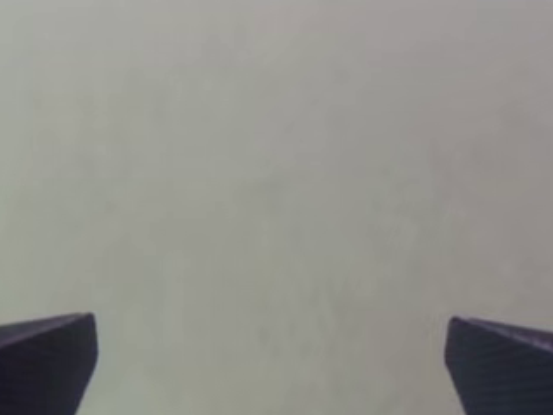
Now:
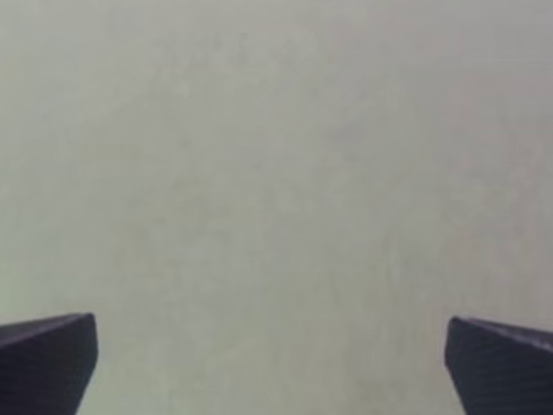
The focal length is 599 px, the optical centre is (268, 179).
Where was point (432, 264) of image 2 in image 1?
[408, 266]
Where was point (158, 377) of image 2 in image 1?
[144, 387]
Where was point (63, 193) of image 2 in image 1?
[44, 213]
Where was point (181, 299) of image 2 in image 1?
[162, 311]
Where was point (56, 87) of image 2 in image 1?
[32, 109]
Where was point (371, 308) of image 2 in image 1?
[349, 312]
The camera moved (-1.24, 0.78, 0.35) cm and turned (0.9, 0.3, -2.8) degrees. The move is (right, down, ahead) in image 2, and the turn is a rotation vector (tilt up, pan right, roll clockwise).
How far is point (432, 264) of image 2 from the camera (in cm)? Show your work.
Match in image 1: (408, 266)
Lens distortion: too large to triangulate
Depth by eye ≈ 24.0 cm
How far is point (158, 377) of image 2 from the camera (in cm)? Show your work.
Match in image 1: (144, 387)
Lens distortion: too large to triangulate
Depth by eye ≈ 22.7 cm
